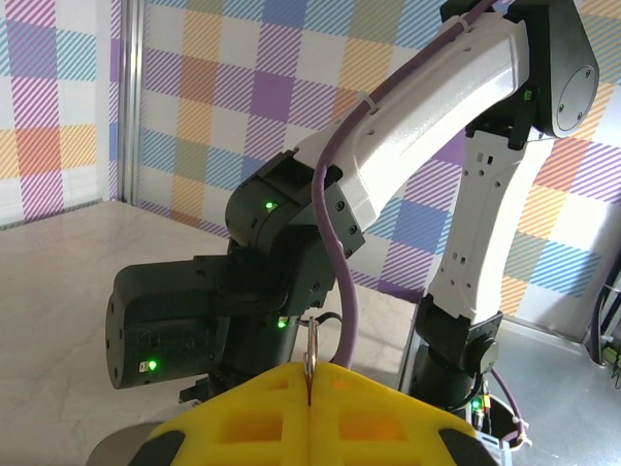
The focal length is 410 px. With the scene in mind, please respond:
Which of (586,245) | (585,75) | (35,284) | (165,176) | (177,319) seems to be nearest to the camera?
(177,319)

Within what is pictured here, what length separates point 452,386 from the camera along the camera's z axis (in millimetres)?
468

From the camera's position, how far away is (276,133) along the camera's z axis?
0.835 m

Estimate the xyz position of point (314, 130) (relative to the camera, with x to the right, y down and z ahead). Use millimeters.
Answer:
(7, -204, 807)

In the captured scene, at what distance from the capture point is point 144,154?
96.0cm

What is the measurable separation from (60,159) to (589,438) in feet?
3.252

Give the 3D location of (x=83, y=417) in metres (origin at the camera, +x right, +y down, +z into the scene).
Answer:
(-0.225, 0.182, 0.394)

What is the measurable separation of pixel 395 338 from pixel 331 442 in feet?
1.968

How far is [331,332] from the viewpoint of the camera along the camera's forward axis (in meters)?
0.613

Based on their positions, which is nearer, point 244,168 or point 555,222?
point 555,222

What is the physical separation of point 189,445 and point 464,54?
297 millimetres

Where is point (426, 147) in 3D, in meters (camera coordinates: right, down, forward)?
(0.080, -0.059, 0.280)

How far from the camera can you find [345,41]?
2.420ft

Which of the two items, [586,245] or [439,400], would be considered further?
[586,245]

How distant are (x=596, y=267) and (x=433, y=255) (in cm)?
27.0

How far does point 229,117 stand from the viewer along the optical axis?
860 millimetres

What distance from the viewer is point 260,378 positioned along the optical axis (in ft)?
0.269

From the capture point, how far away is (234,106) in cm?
85.0

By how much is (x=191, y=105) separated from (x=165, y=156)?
0.457 feet

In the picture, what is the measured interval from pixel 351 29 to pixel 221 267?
625 millimetres

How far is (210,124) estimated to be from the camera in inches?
34.65

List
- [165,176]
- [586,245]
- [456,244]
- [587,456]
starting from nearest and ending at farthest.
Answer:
[456,244]
[587,456]
[586,245]
[165,176]

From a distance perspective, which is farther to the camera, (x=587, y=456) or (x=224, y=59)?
(x=224, y=59)
